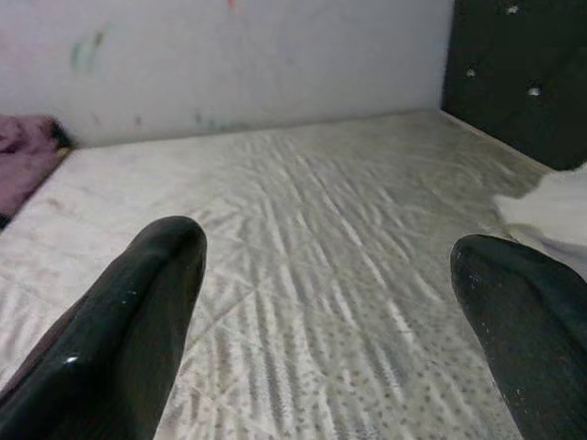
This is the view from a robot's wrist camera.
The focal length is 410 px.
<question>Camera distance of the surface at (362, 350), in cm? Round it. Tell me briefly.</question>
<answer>Along the camera's viewing axis, the surface at (362, 350) is 56 centimetres out.</answer>
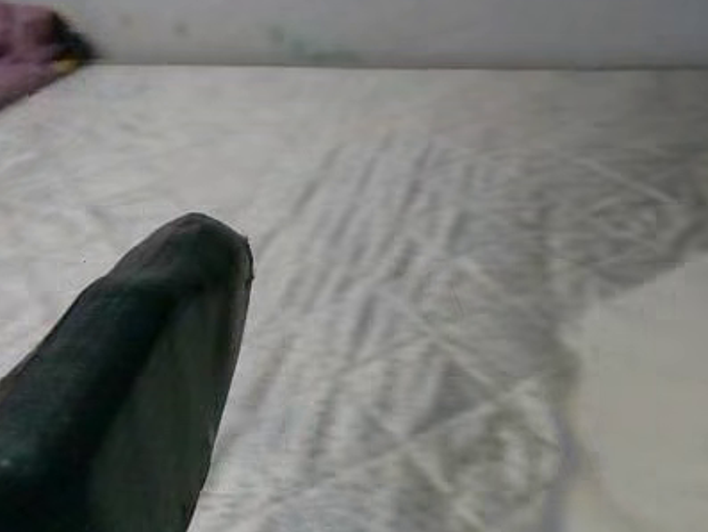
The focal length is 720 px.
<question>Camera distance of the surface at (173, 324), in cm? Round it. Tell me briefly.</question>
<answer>Along the camera's viewing axis, the surface at (173, 324) is 7 centimetres out.</answer>
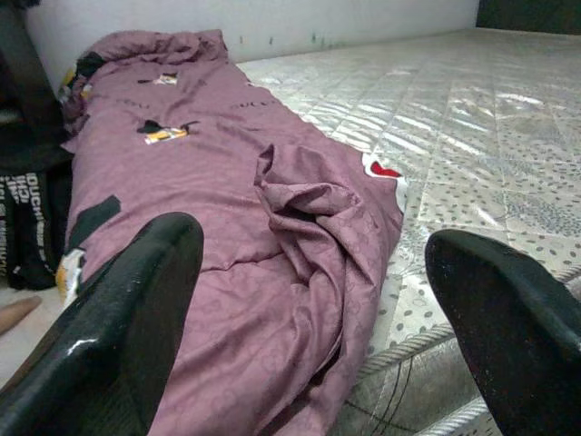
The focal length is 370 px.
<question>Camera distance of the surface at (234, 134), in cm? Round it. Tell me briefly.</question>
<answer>Along the camera's viewing axis, the surface at (234, 134) is 69 centimetres out.</answer>
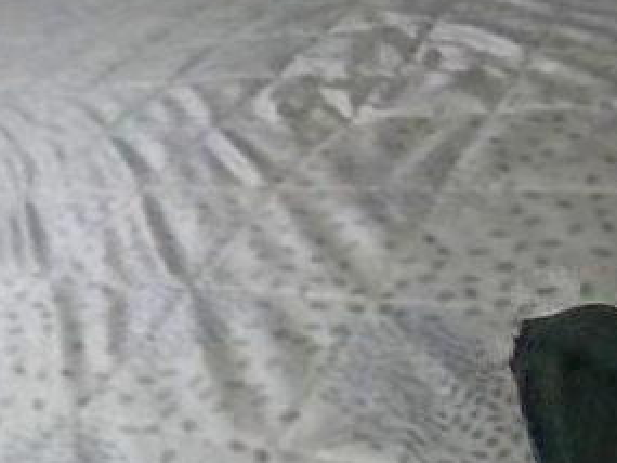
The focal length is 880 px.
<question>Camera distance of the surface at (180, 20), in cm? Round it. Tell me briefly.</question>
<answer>Along the camera's viewing axis, the surface at (180, 20) is 94 centimetres out.</answer>
